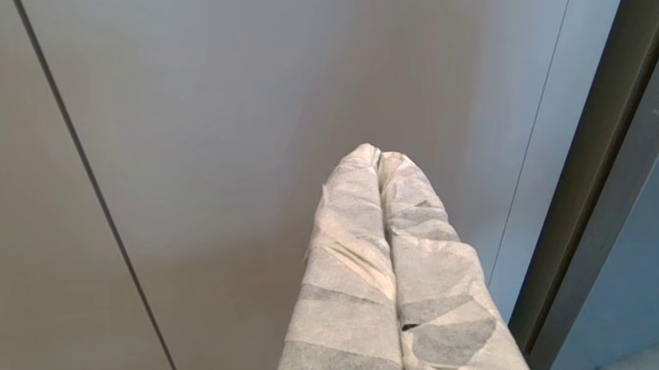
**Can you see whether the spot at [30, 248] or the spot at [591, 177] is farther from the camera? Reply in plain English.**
It's the spot at [591, 177].

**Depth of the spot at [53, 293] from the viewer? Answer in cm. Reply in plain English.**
It's roughly 53.1 cm from the lens.

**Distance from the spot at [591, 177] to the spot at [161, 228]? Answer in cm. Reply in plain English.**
Roughly 53.6 cm in a straight line.

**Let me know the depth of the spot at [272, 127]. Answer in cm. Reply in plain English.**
Depth: 49.8 cm.

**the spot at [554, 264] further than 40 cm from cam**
yes

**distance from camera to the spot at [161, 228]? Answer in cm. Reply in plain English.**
About 52.8 cm from the camera.

